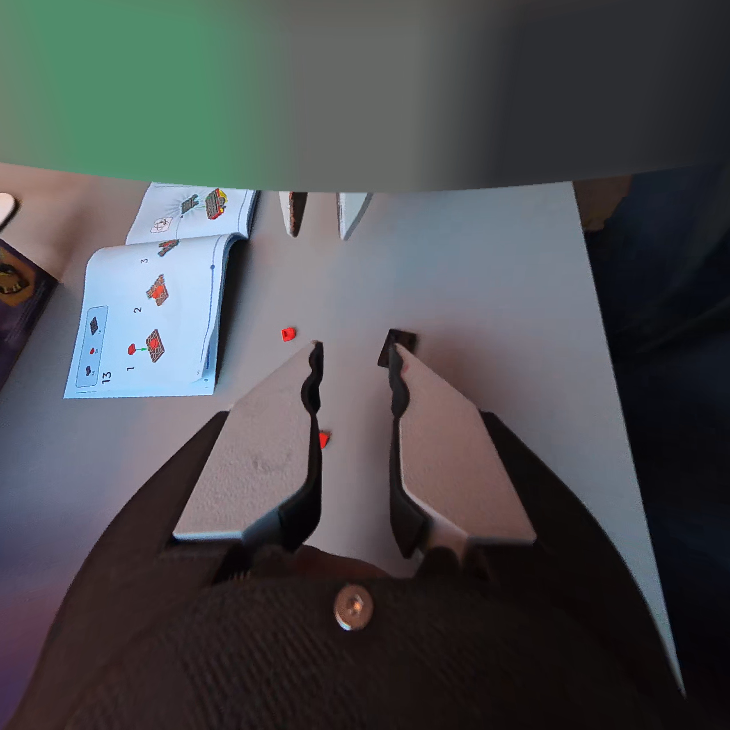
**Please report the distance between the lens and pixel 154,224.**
26.9 centimeters.

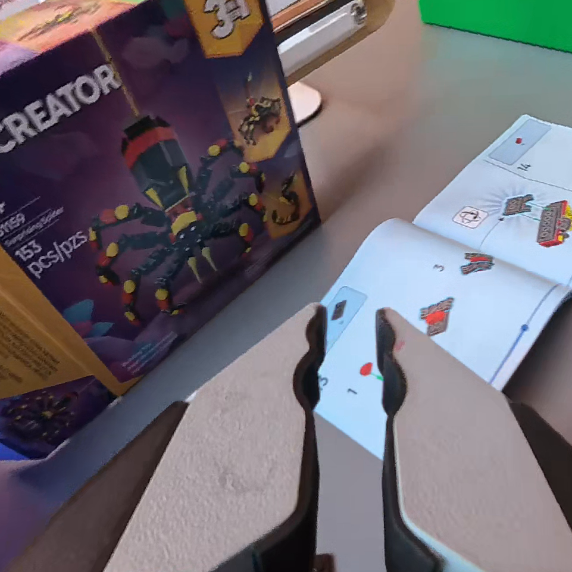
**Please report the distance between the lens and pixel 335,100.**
41.1 centimeters.

